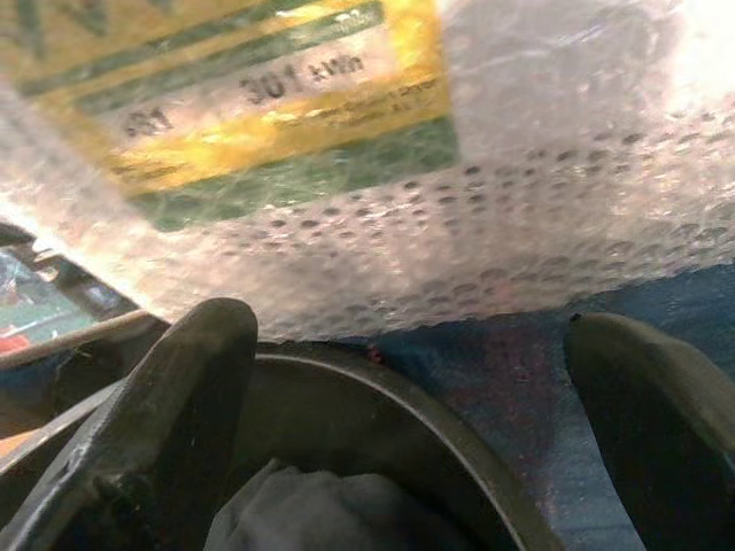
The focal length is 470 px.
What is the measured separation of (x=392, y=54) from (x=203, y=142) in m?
0.045

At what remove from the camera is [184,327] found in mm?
81

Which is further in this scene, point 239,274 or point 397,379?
point 397,379

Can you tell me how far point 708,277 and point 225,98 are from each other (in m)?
0.167

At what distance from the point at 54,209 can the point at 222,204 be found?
43 mm

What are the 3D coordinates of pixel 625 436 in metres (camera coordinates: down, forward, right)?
(0.029, 0.081, 0.045)

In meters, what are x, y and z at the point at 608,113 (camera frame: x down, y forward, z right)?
(-0.035, 0.102, 0.053)

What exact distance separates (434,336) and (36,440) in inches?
6.85

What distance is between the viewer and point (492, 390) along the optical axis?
21.9 cm

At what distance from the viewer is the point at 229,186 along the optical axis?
0.112m

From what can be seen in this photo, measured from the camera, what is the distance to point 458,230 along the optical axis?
0.130m

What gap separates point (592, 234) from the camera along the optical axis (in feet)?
0.444

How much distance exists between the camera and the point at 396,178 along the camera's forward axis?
11.3cm

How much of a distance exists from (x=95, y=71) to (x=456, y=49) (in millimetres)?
68

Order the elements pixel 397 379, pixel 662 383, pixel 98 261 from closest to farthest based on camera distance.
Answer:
pixel 662 383, pixel 98 261, pixel 397 379

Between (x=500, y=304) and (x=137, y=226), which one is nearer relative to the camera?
(x=137, y=226)

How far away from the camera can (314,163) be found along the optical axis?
0.108 meters

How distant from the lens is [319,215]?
0.402 feet

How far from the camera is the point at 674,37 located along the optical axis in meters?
0.089

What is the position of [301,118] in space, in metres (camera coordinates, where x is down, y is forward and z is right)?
(-0.032, 0.097, -0.014)

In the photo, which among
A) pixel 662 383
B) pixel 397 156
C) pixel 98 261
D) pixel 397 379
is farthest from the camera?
pixel 397 379
